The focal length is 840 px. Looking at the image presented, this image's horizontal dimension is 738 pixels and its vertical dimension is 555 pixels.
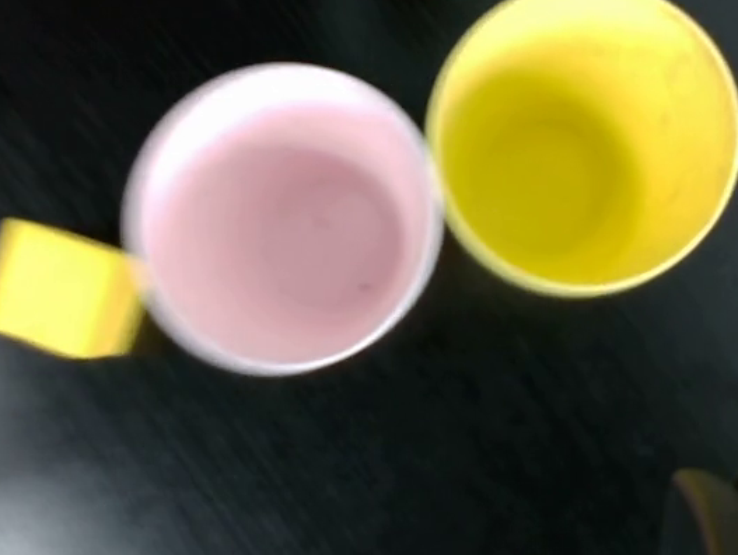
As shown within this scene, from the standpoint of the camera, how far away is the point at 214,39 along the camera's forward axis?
0.995ft

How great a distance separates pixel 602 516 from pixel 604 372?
5.0cm

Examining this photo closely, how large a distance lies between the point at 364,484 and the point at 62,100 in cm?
17.2

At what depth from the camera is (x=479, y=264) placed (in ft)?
0.974

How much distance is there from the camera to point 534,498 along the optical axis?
0.962 feet

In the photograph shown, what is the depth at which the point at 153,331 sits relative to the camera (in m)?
0.299

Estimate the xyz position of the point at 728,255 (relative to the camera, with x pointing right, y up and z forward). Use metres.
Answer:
(0.125, 0.007, 0.294)

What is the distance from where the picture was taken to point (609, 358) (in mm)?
294

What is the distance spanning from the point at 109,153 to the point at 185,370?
81 millimetres

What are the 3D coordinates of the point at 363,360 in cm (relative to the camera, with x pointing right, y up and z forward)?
(-0.2, -2.9, 29.7)

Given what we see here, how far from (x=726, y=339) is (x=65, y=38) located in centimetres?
25.4

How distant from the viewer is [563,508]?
29.3cm

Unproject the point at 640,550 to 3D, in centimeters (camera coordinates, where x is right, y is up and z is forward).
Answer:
(9.4, -9.5, 29.2)

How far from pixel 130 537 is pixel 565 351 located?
0.165 m

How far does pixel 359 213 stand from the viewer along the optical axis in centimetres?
29.2

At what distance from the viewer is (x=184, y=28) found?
11.96 inches

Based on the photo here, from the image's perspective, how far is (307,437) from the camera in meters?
0.296

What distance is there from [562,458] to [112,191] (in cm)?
18.4
